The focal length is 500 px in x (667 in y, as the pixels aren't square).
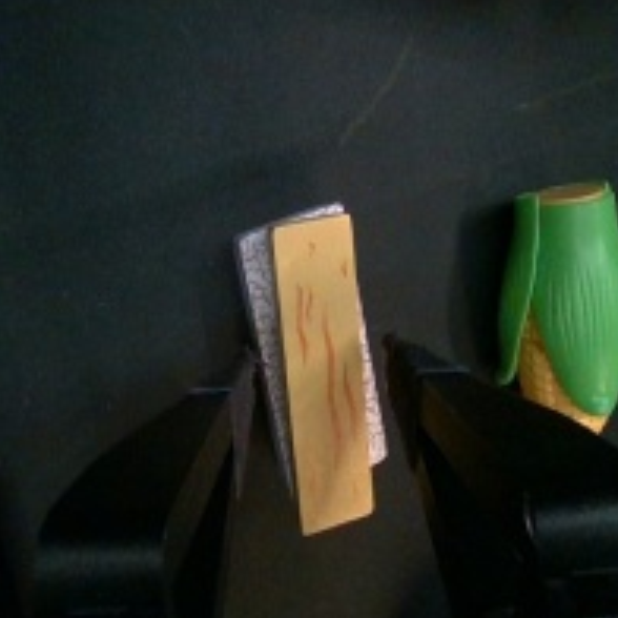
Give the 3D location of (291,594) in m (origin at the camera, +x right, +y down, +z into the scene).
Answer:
(-0.007, 0.082, 0.191)

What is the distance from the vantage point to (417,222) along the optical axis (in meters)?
0.18

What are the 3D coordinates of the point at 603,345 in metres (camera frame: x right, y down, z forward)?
(0.100, 0.009, 0.168)

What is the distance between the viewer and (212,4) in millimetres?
160

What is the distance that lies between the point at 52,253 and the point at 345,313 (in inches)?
3.73

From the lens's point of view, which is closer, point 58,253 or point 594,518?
point 594,518

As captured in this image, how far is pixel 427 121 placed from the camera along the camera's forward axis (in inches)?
7.04

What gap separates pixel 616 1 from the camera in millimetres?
191

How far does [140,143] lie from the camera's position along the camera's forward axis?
0.16 m

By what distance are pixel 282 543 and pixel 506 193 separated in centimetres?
13.1

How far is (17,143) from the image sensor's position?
0.15 metres

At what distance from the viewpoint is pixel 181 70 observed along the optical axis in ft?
0.52

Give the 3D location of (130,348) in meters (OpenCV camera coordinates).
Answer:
(-0.059, 0.010, 0.164)

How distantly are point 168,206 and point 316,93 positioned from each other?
5.8 centimetres

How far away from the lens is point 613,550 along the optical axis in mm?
73

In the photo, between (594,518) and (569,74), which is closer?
(594,518)

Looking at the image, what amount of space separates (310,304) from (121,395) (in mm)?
71

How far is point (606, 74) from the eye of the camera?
0.19 metres

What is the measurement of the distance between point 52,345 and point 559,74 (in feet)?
0.65
